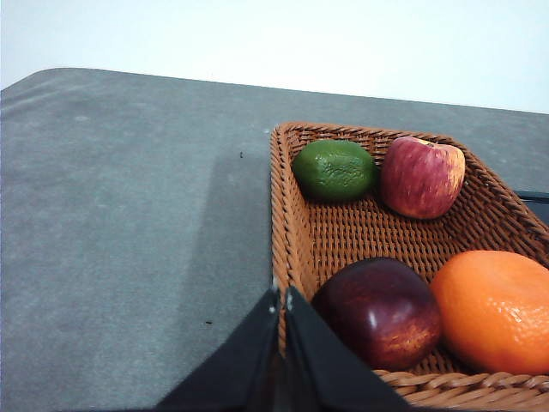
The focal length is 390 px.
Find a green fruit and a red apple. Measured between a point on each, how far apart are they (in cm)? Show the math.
Green fruit: at (334, 171), depth ≈ 34.3 cm
Red apple: at (422, 171), depth ≈ 32.6 cm
Difference across the image ≈ 7.1 cm
Depth difference = 34.3 - 32.6 = 1.7 cm
Straight-line distance = sqrt(difference across the image^2 + depth difference^2) = sqrt(7.1^2 + 1.7^2) = 7.3 cm
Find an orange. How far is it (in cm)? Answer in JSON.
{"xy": [491, 292], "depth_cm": 21.0}
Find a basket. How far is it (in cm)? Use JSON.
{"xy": [319, 238], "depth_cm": 32.8}
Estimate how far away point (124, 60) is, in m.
0.678
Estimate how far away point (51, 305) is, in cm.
25.4
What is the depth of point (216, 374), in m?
0.078
